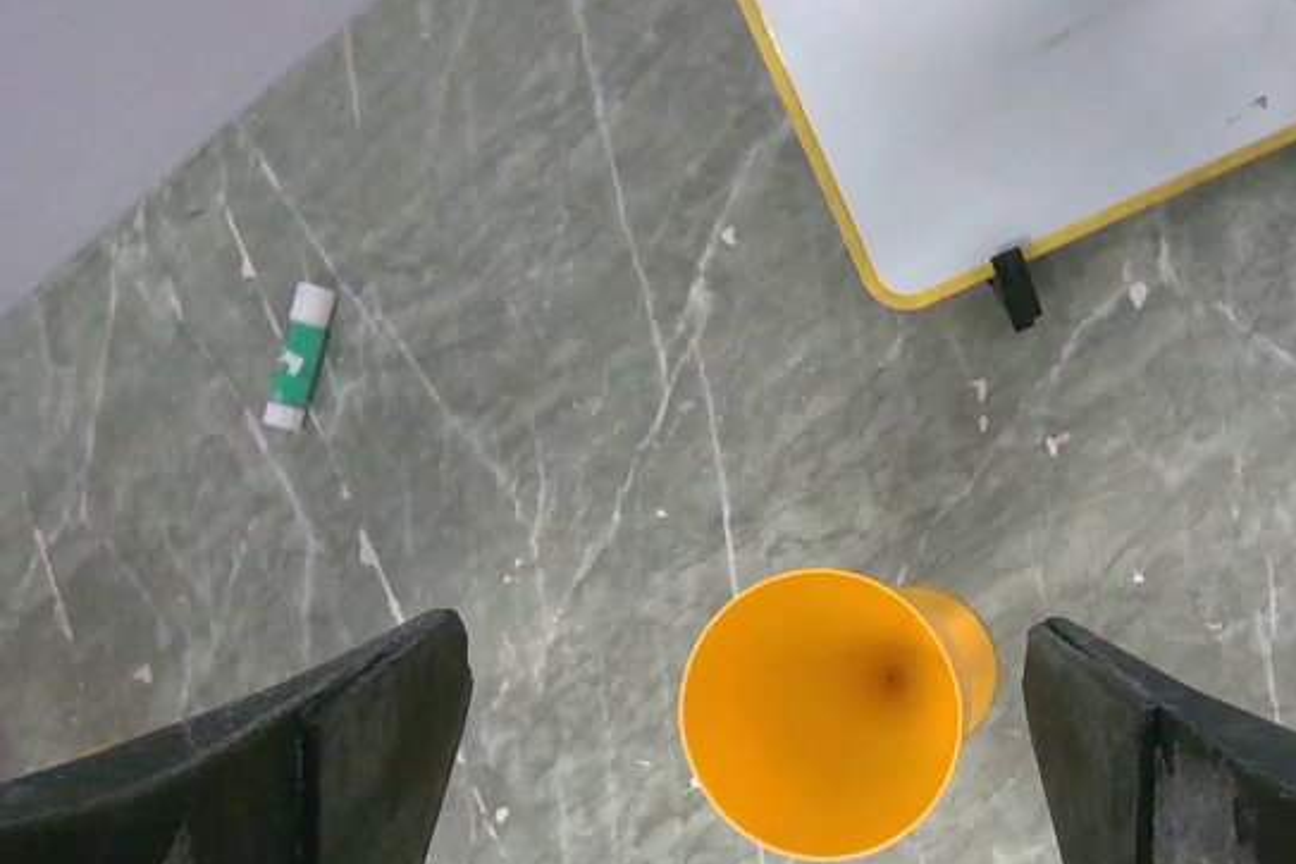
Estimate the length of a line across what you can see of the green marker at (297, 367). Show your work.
Actual size: about 8.1 cm
Opposite edges: (282, 429), (318, 288)
Size in pixels = sqrt((318 - 282)^2 + (429 - 288)^2) = 146 px
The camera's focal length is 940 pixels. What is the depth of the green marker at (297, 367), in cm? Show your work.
Distance = focal length * actual size / size in pixels = 940 * 8.1 / 146 = 52.2 cm
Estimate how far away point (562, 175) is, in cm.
49.5
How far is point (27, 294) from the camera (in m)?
0.610
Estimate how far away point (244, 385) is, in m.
0.550
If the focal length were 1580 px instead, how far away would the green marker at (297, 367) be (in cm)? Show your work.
Distance = focal length * actual size / size in pixels = 1580 * 8.1 / 146 = 87.7 cm
